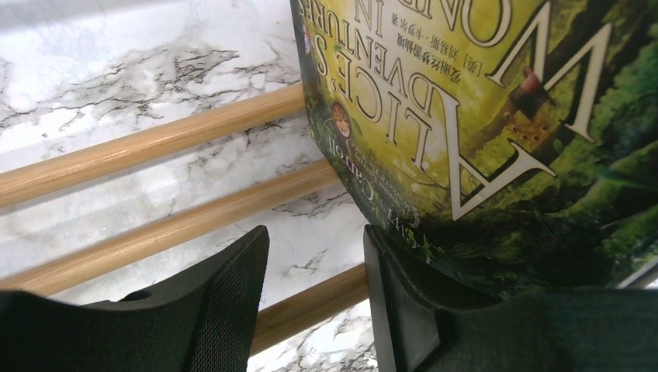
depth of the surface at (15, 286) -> Approximately 6.9 inches.
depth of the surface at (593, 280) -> Approximately 2.5 inches.
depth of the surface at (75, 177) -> Approximately 6.8 inches.
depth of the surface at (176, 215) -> Approximately 8.0 inches.
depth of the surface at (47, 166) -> Approximately 6.7 inches.
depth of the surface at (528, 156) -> Approximately 2.6 inches.
